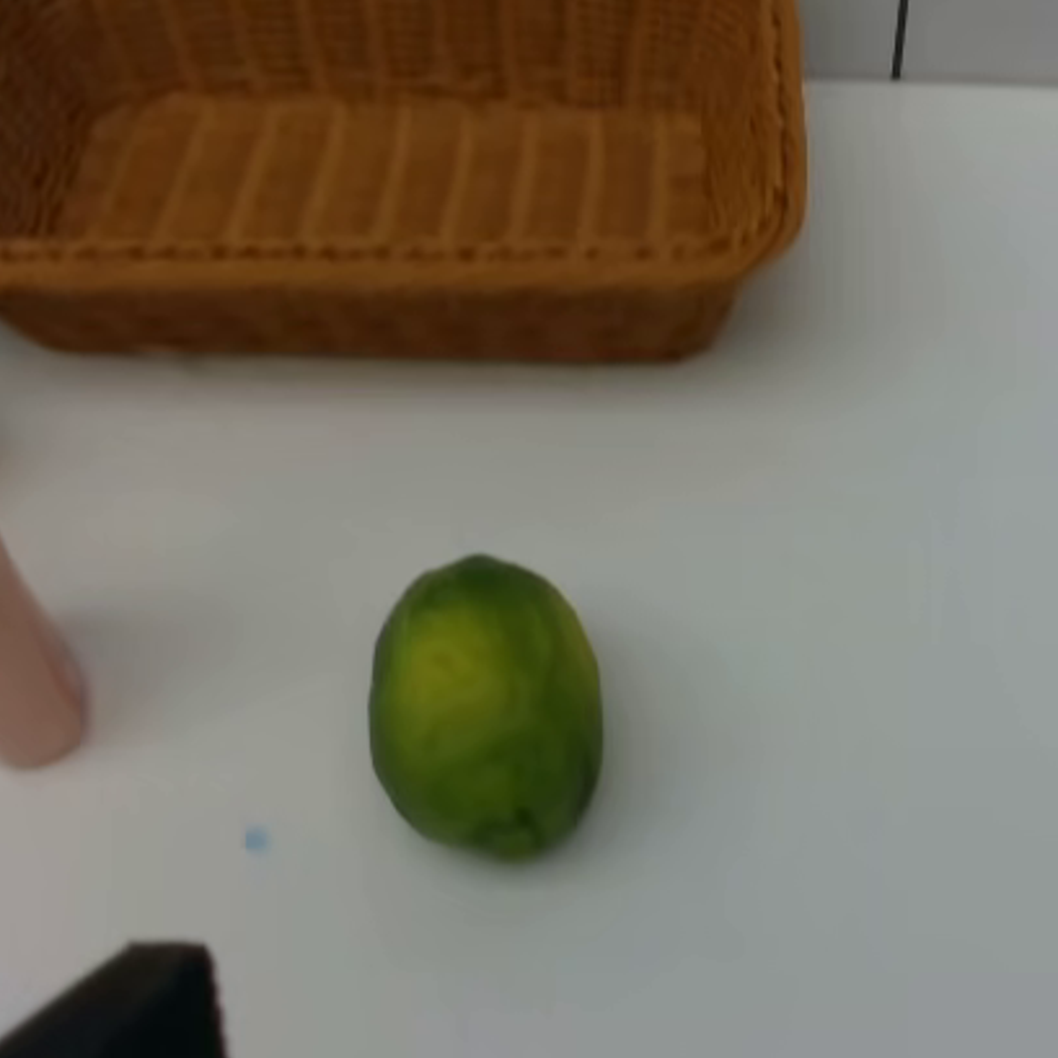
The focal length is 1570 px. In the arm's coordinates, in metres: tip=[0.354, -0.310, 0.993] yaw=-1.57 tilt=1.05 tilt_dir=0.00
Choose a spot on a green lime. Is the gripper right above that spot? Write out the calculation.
Green lime: at (487, 710)
Spot straight below the gripper: below the picture
Error right in the picture ≈ -0.055 m
Error up in the picture ≈ 0.159 m
Picture right, in the arm's axes = (cos(yaw), sin(yaw)) = (cos(-1.57), sin(-1.57)) = (0.001, -1.000)
Picture up, in the arm's axes = (-sin(yaw), cos(yaw)) = (1.000, 0.001)
Move = error right · picture right + error up · picture up = -0.055 · (0.001, -1.000) + 0.159 · (1.000, 0.001) = (0.159, 0.055) m
Goal = tip + move = (0.354, -0.310) + (0.159, 0.055) = (0.513, -0.255) m
Distance to move = √(0.159² + 0.055²) = 0.168 m
Lined up (within 0.02 m)? 0.168 ≥ 0.02, so no
